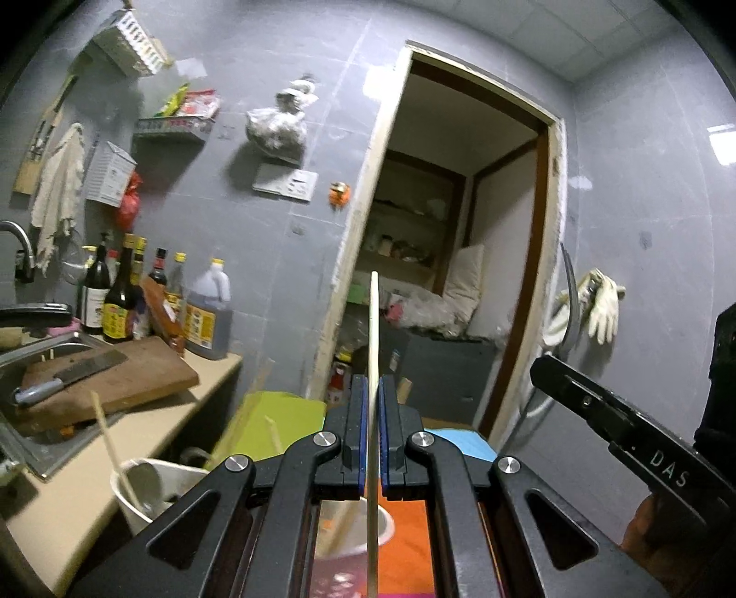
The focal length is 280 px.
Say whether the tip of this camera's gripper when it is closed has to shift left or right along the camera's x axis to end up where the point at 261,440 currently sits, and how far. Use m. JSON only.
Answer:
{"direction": "left", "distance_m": 0.161}

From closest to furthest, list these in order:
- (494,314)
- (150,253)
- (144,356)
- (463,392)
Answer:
(144,356), (150,253), (463,392), (494,314)

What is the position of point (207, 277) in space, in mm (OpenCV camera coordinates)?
(-418, -86, 638)

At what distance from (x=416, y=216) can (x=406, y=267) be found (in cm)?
41.0

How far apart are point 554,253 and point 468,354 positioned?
0.619 metres

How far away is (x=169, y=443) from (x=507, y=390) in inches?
41.30

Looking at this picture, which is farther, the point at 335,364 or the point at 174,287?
the point at 335,364

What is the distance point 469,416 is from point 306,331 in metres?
1.007

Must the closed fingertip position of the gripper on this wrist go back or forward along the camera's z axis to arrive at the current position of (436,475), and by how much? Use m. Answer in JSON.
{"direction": "back", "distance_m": 0.067}

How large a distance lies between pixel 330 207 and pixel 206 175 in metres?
0.396

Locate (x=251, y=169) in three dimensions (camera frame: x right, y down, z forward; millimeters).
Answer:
(-336, -400, 684)

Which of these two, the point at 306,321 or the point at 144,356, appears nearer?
the point at 144,356

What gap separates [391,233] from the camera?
2.091 m

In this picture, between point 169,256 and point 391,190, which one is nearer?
point 169,256

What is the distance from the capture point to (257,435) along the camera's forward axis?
377 mm

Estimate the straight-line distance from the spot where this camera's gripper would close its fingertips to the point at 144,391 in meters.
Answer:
0.405

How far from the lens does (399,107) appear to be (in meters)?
1.555

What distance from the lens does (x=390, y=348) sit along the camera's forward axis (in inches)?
54.04

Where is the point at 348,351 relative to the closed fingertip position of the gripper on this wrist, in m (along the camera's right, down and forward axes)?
(-0.150, 0.258, 1.898)

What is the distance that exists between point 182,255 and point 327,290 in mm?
428

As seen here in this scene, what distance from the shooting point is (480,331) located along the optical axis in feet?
5.039

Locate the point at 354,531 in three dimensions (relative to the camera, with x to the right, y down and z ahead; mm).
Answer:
(-12, 168, 166)

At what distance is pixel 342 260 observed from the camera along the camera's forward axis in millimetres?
768

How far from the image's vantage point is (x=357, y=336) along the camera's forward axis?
2.051 metres

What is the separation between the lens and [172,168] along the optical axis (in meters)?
0.633

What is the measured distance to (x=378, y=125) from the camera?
2.401 ft

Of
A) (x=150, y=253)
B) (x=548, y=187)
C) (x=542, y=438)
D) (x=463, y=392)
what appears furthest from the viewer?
(x=463, y=392)
